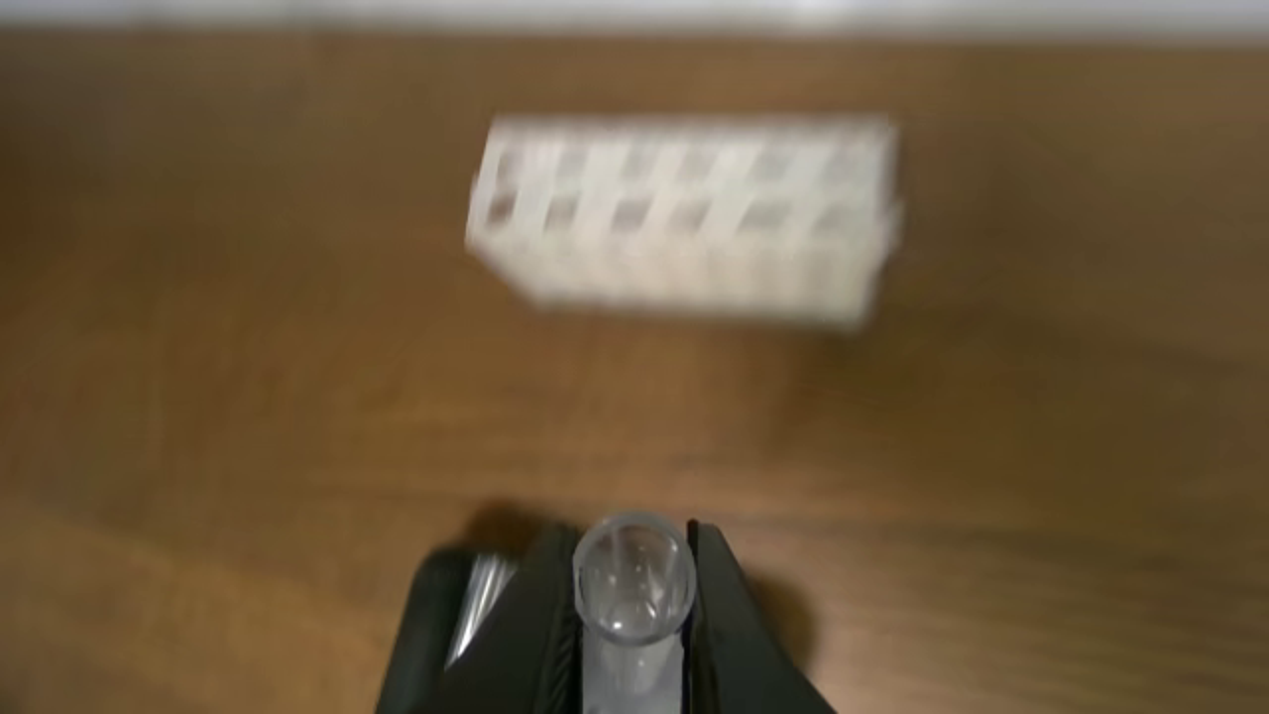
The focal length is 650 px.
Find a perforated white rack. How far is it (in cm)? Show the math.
Location: (663, 215)
Edges: (470, 220), (895, 220)
Apparent size = 895 − 470 = 425 px
Real size ≈ 18.1 cm
Distance from the camera = focal length × real size ÷ apparent size = 650 × 18.1 ÷ 425 = 27.7 cm
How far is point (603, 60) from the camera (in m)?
0.400
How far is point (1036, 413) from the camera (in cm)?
29.2
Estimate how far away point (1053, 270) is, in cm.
30.5
